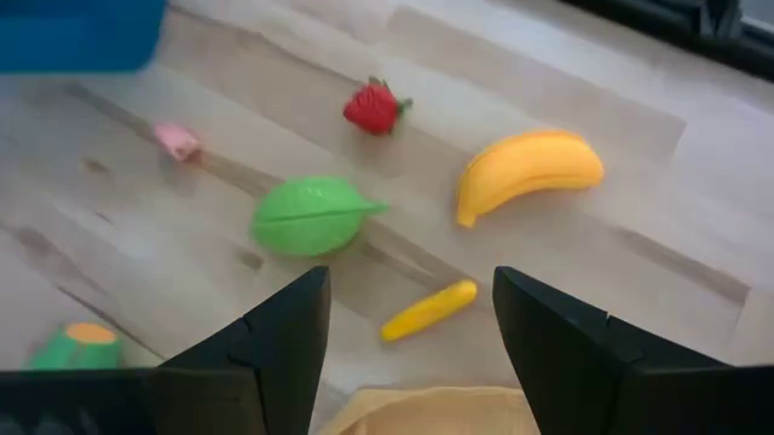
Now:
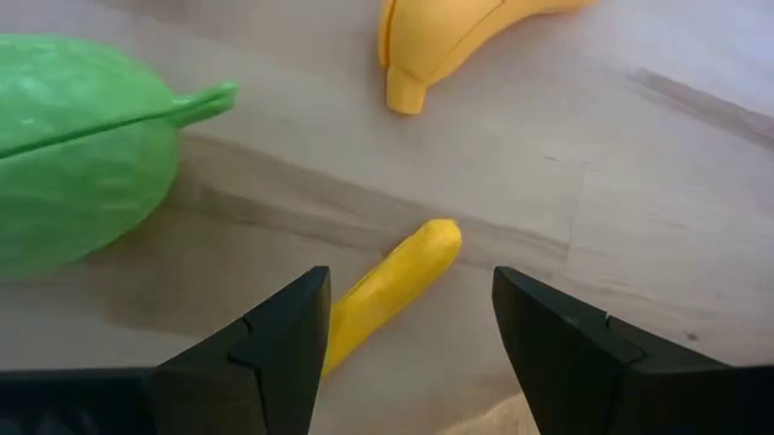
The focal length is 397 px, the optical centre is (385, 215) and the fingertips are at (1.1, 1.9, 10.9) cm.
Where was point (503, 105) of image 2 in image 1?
[522, 232]
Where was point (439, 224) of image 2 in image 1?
[466, 281]
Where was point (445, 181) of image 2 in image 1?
[477, 263]
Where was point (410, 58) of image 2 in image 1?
[468, 201]
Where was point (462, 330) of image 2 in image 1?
[470, 343]
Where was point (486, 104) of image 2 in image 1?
[512, 230]
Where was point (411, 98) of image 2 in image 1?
[468, 219]
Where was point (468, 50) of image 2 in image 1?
[502, 201]
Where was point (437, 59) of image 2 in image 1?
[482, 203]
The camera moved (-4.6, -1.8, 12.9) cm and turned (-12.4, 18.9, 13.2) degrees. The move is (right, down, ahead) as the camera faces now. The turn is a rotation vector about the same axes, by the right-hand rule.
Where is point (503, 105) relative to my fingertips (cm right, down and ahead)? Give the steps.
Same point in image 1: (522, 232)
Lens distortion: small
Without the rotation = (522, 232) rotated by (12.4, -18.9, -13.2) degrees = (378, 131)
Shift in x = 378 - 503 = -125 px
Pixels from centre = 378 - 385 = -7 px
Depth = (focal length * move right - pixels from centre * move ahead) / shift = (397 * (-4.6) - (-7) * 12.9) / (-125) = (-1826.2 - (-90.3)) / (-125) = -1735.9 / (-125) = 13.9 cm
Right of the camera = (x - centre x) * depth / focal length = (503 - 385) * 13.9 / 397 = 4.1 cm
Down from the camera = (y - centre y) * depth / focal length = (105 - 215) * 13.9 / 397 = -3.9 cm
From the fingertips = (right, down, depth) - fingertips = (4.1, -3.9, 13.9) - (1.1, 1.9, 10.9) = (3.0, -5.8, 3.0) cm
Would the fingertips close on that exact spot? no
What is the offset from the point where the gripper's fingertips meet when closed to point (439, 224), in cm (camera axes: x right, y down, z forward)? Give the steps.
Same point in image 1: (466, 281)
Lens distortion: small
Without the rotation = (466, 281) rotated by (12.4, -18.9, -13.2) degrees = (337, 189)
Shift in x = 337 - 439 = -102 px
Pixels from centre = 337 - 385 = -48 px
Depth = (focal length * move right - pixels from centre * move ahead) / shift = (397 * (-4.6) - (-48) * 12.9) / (-102) = (-1826.2 - (-619.2)) / (-102) = -1207 / (-102) = 11.8 cm
Right of the camera = (x - centre x) * depth / focal length = (439 - 385) * 11.8 / 397 = 1.6 cm
Down from the camera = (y - centre y) * depth / focal length = (224 - 215) * 11.8 / 397 = 0.3 cm
From the fingertips = (right, down, depth) - fingertips = (1.6, 0.3, 11.8) - (1.1, 1.9, 10.9) = (0.5, -1.6, 0.9) cm
Would the fingertips close on that exact spot? maybe
